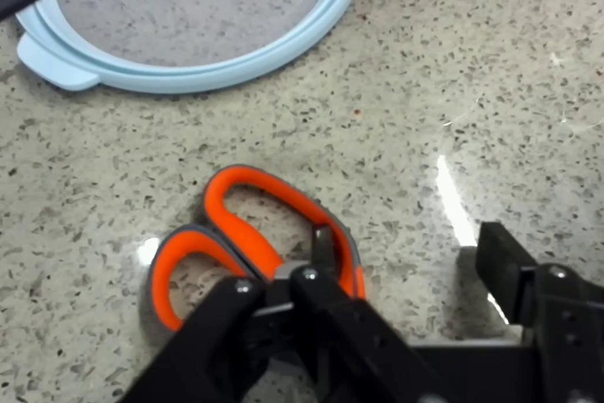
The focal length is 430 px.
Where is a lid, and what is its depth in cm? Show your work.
Pixel: (145, 45)
Endpoints: (18, 46), (310, 46)
Apparent size = 310 - 18 = 292 px
True size ≈ 13.6 cm
Distance from the camera = focal length · true size / apparent size = 430 · 13.6 / 292 = 20.0 cm
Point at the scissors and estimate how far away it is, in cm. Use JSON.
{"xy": [231, 242], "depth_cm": 16.2}
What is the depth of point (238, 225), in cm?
16.7
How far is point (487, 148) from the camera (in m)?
0.193
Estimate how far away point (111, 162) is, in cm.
19.0
